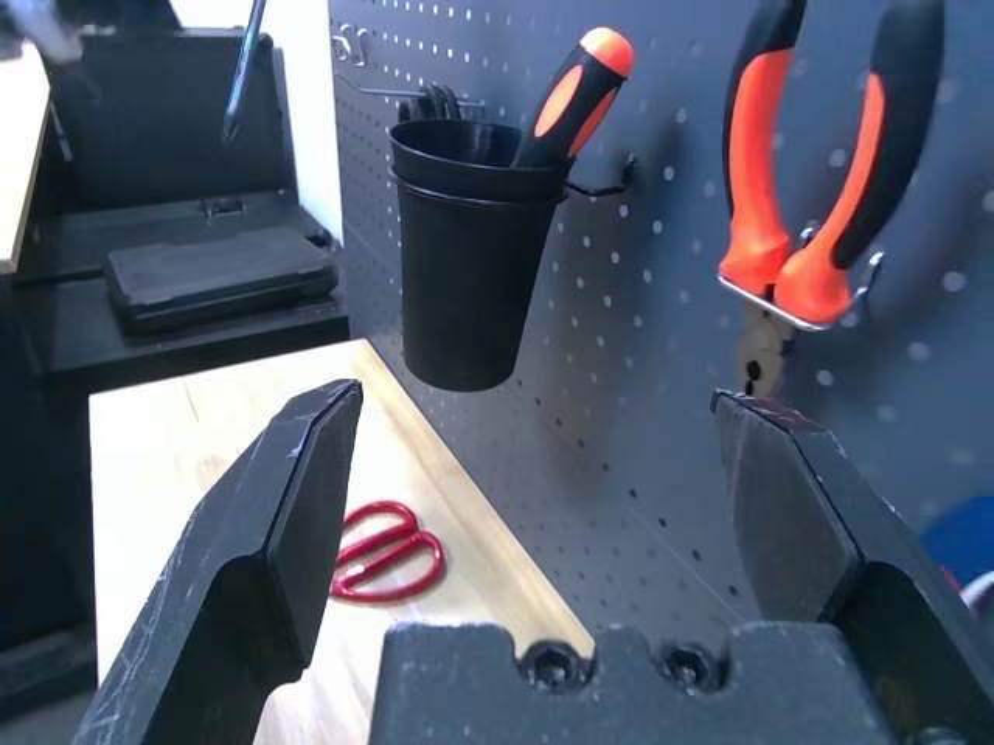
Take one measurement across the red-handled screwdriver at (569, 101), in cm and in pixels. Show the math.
Physical size ≈ 2.4 cm
Edge pixels: (548, 89), (600, 120)
Size in pixels = √((600 - 548)² + (120 - 89)²) = 61 px
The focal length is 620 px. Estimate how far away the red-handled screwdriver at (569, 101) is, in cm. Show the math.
Depth = focal length × physical size / size in pixels = 620 × 2.4 / 61 = 24.4 cm
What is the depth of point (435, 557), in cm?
46.2
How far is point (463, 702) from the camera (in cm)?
5.5
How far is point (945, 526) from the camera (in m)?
0.19
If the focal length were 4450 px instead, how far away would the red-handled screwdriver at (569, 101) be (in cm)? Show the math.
Depth = focal length × physical size / size in pixels = 4450 × 2.4 / 61 = 175.1 cm
